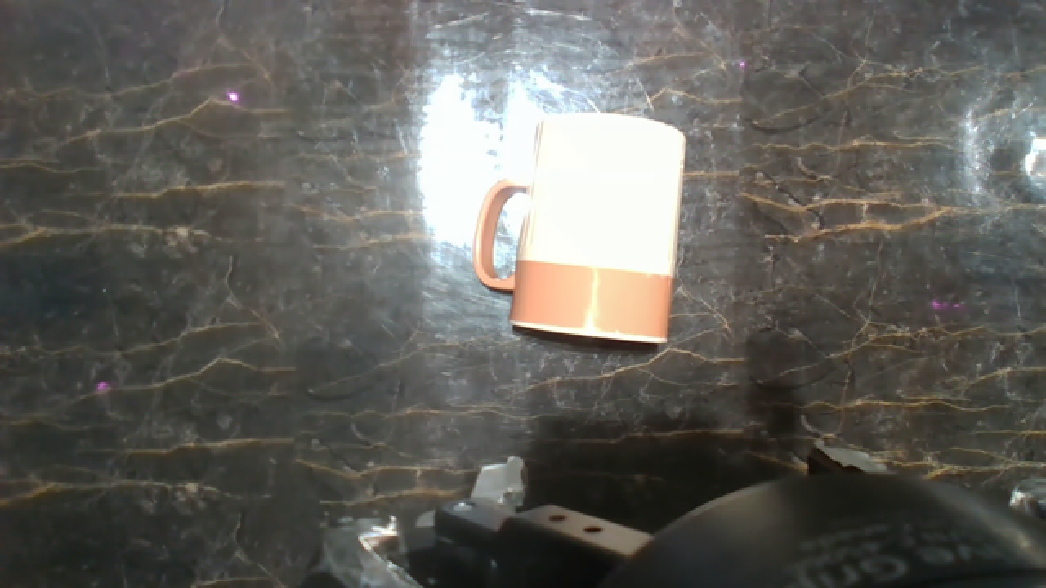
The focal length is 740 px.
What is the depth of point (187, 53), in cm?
42.2
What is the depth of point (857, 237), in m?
0.42
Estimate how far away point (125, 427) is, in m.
0.43
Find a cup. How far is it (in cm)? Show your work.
Pixel: (592, 229)
Edge pixels: (566, 334), (590, 113)
Size in the image = √((590 − 566)² + (334 − 113)²) = 222 px
True size ≈ 10.6 cm
Depth = focal length × true size ÷ size in the image = 740 × 10.6 ÷ 222 = 35.3 cm
